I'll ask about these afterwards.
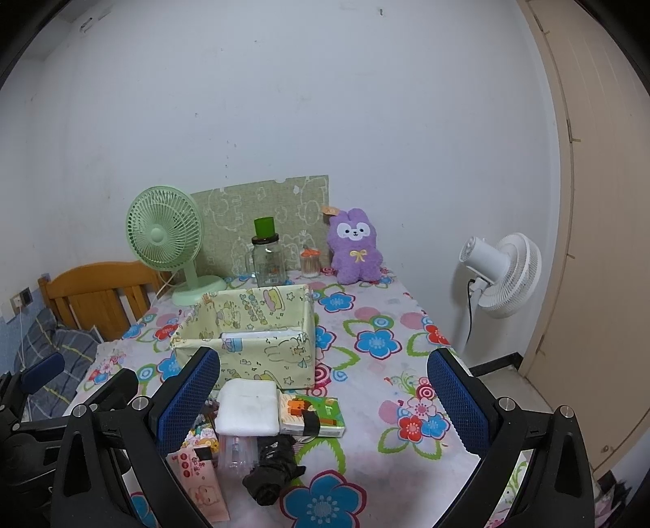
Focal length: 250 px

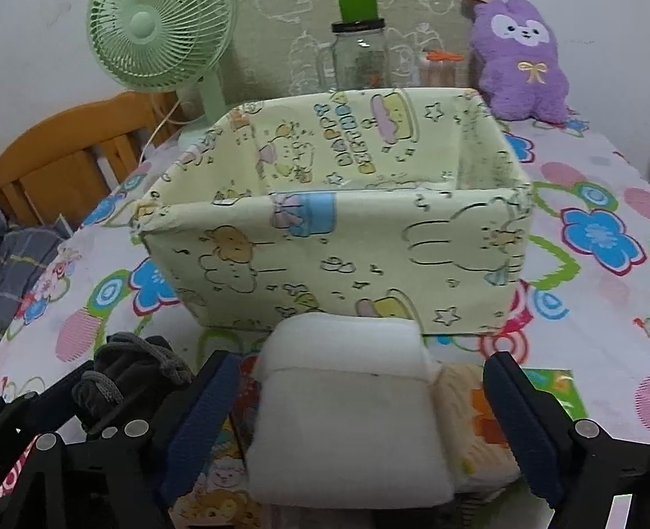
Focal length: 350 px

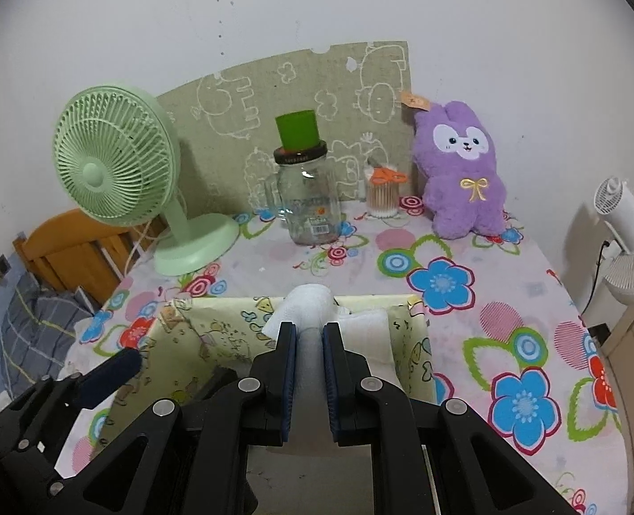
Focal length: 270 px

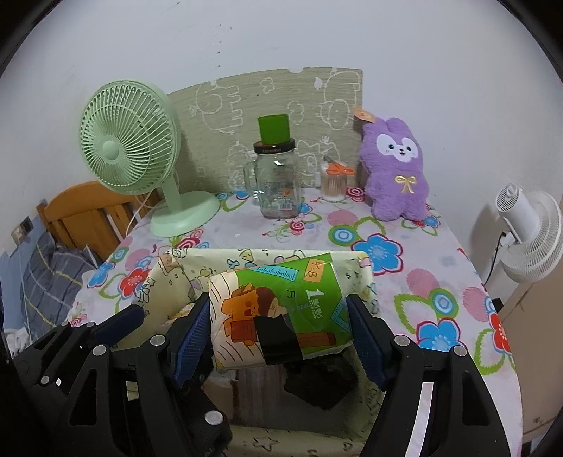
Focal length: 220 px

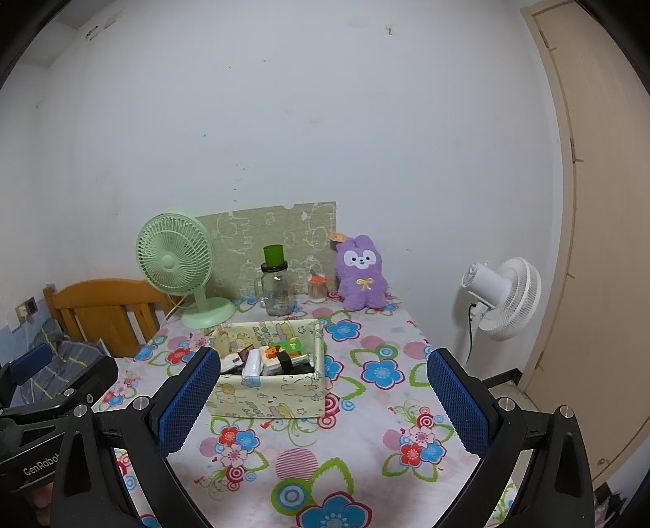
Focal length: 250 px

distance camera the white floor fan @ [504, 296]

roughly 63.7 cm

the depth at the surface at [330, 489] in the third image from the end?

roughly 14.6 cm

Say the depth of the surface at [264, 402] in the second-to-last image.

roughly 15.8 cm

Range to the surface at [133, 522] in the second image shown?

roughly 4.5 cm

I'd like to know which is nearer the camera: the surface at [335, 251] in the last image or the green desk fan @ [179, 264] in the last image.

the green desk fan @ [179, 264] in the last image

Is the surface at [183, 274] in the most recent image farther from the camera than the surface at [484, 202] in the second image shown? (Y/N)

Y

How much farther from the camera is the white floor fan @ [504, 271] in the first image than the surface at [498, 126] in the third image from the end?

24.2 cm

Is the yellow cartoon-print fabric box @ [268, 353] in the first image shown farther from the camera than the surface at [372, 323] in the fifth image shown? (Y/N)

N

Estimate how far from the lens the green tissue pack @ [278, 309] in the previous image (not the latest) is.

roughly 10.3 cm

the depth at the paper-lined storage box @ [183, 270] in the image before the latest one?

roughly 21.1 cm

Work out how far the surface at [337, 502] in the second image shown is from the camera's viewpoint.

roughly 10.3 cm

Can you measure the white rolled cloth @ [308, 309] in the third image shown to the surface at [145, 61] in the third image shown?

roughly 55.4 cm

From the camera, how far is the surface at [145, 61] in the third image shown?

roughly 34.4 cm

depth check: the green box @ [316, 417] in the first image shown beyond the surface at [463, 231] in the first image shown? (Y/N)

N

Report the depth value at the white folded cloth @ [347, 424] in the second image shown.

roughly 12.0 cm

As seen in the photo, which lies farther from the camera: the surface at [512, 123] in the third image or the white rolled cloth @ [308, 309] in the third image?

the surface at [512, 123] in the third image

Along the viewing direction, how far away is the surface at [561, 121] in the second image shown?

roughly 37.9 cm

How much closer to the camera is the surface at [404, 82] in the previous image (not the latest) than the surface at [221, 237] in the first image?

41.3 cm

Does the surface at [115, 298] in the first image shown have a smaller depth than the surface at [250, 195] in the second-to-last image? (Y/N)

N

